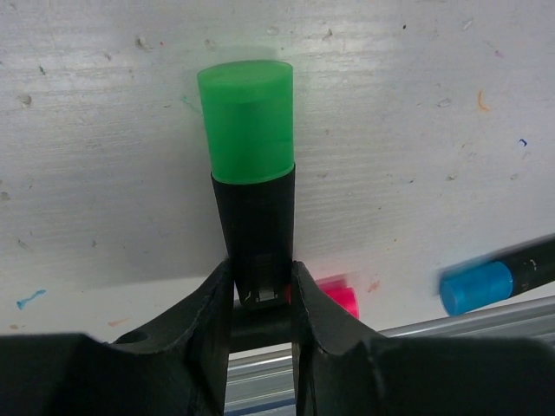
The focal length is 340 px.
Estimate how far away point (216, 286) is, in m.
0.111
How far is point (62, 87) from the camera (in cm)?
9.6
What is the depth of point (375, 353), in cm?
3.5
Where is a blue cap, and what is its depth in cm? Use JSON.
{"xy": [466, 289], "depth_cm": 18.0}
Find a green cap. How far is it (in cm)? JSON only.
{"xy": [247, 94], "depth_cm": 9.1}
